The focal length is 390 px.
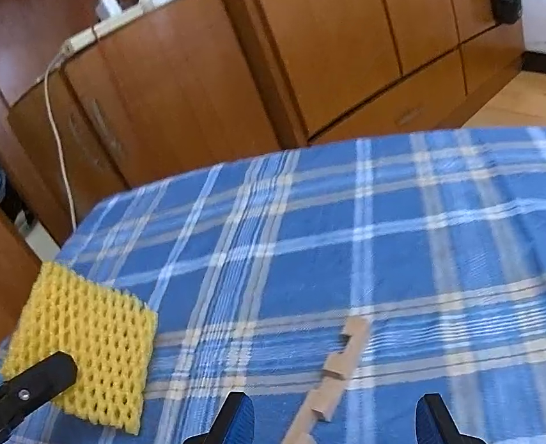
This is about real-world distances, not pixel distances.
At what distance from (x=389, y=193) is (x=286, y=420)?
17.5cm

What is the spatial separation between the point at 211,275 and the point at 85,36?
0.649 metres

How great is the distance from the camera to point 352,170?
31.8 cm

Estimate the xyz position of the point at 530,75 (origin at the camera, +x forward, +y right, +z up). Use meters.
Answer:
(1.665, 1.282, 0.852)

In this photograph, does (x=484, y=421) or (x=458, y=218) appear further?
(x=458, y=218)

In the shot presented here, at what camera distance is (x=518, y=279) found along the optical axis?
176 millimetres

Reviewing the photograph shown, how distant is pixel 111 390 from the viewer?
0.190 metres

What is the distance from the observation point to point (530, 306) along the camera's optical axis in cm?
16.1

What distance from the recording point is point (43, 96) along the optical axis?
0.732m

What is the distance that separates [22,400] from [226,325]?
127mm

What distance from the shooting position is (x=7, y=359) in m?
0.159

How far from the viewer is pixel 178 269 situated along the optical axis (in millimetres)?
297

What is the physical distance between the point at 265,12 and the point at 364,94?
366 millimetres

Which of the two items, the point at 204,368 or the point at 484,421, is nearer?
the point at 484,421

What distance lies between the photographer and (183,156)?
82.0cm

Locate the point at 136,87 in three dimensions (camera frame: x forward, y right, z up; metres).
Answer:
(0.727, -0.276, 0.275)

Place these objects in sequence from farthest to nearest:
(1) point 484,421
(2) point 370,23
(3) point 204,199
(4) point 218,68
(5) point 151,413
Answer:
(2) point 370,23 > (4) point 218,68 > (3) point 204,199 > (5) point 151,413 > (1) point 484,421
